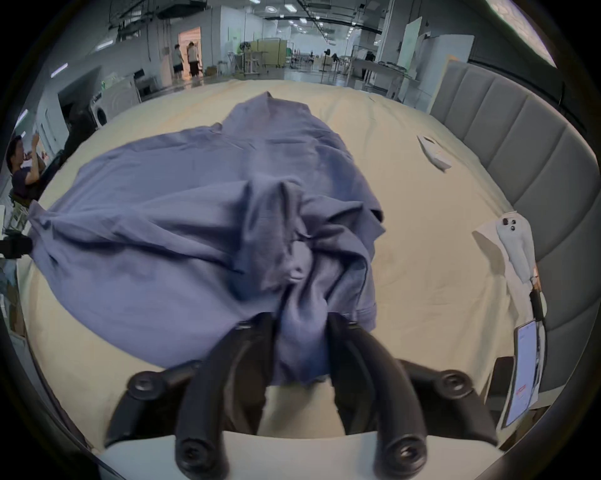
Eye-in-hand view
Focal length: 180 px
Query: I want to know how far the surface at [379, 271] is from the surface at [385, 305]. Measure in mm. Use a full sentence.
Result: Taking depth into account, the surface at [379, 271] and the surface at [385, 305] are 28 mm apart.
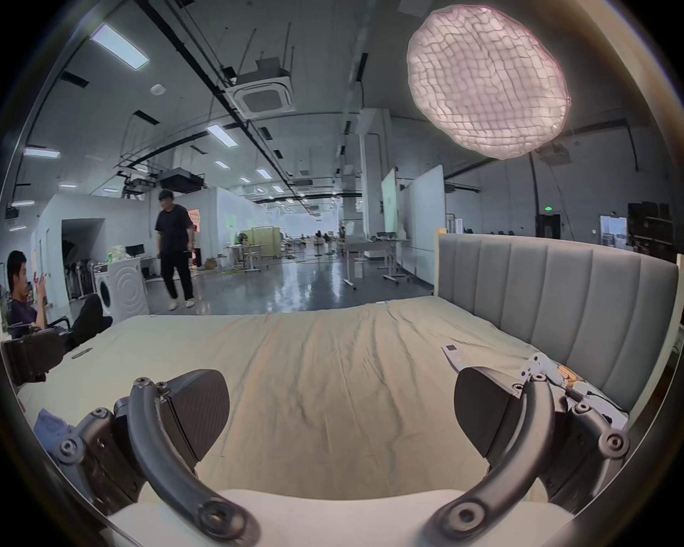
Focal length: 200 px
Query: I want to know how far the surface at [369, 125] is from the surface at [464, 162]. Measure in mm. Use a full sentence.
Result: Taking depth into account, the surface at [369, 125] and the surface at [464, 162] are 5081 mm apart.
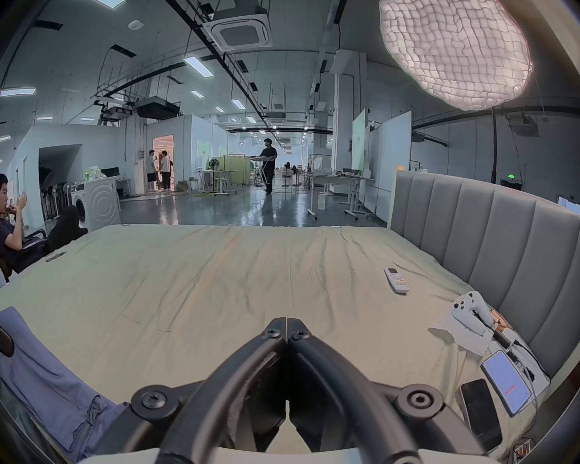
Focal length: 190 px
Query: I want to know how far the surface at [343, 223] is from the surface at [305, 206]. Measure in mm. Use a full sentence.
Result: Taking depth into account, the surface at [343, 223] and the surface at [305, 206] are 1236 mm apart.
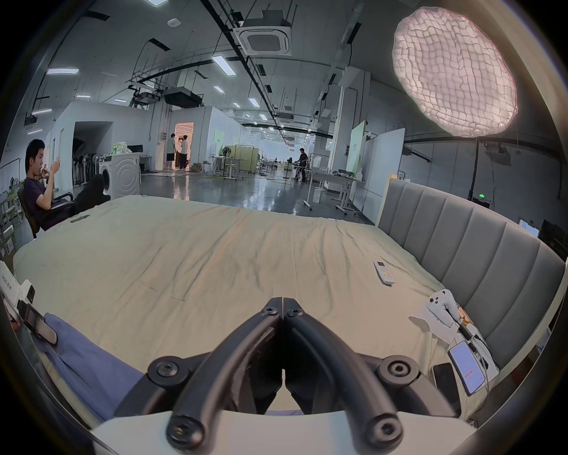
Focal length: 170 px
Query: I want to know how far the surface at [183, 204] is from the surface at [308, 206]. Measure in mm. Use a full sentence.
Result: Taking depth into account, the surface at [183, 204] and the surface at [308, 206] are 2570 mm apart.
